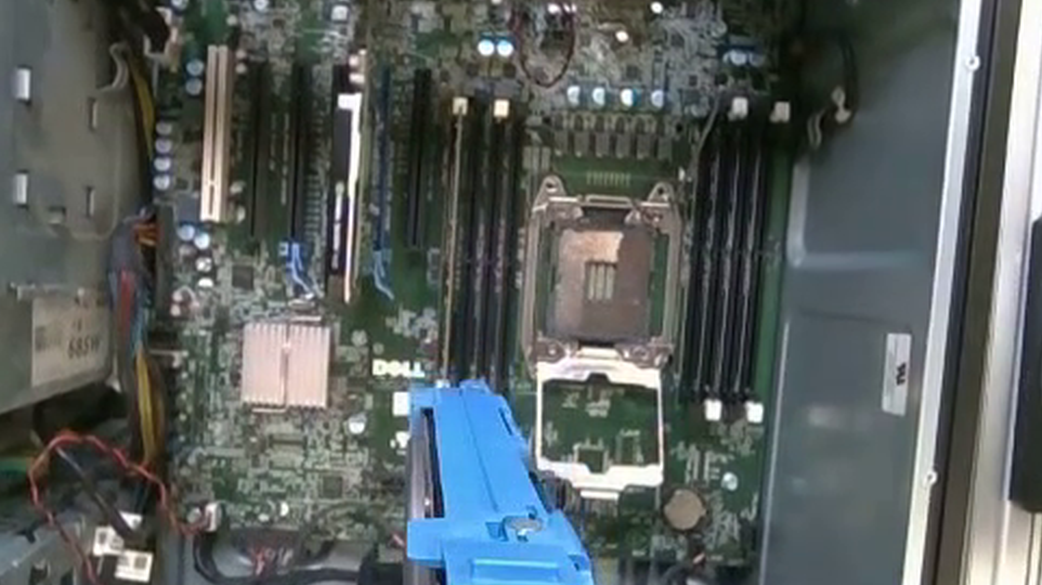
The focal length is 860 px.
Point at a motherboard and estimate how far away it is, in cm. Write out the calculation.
Location: (505, 180)
Edges: (159, 244), (781, 259)
Span in the image = sqrt((781 - 159)**2 + (259 - 244)**2) = 622 px
Physical span ~ 31.7 cm
Depth = focal length * physical span / span in the image = 860 * 31.7 / 622 = 43.8 cm
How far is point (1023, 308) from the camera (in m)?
0.463
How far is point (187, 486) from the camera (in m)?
0.457
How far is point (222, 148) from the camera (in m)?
0.428
